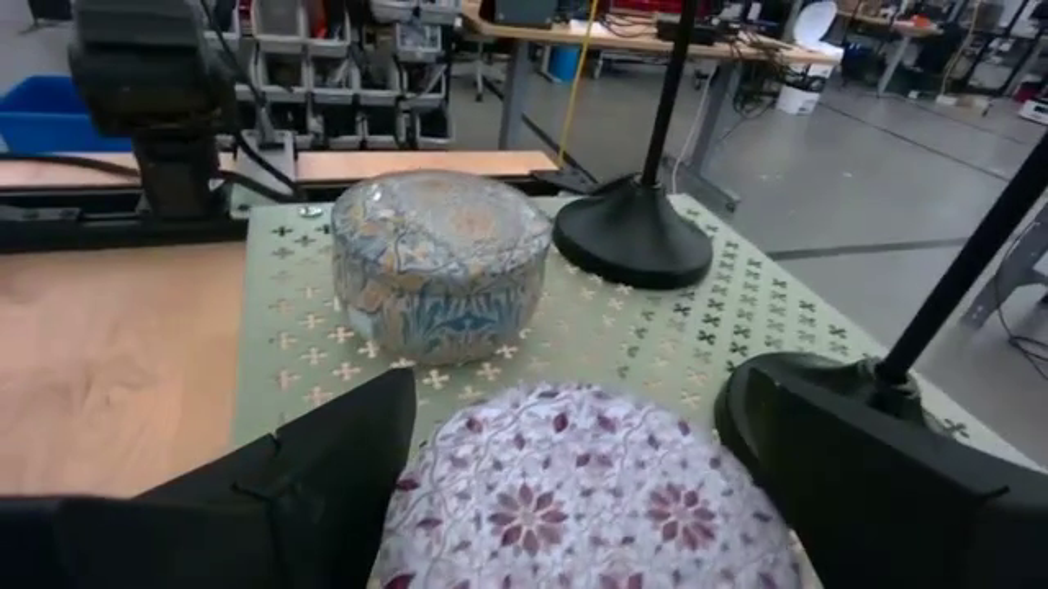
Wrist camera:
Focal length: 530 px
Q: Determine whether the small blue tin is narrower than 100 mm. Yes or no?
A: Yes.
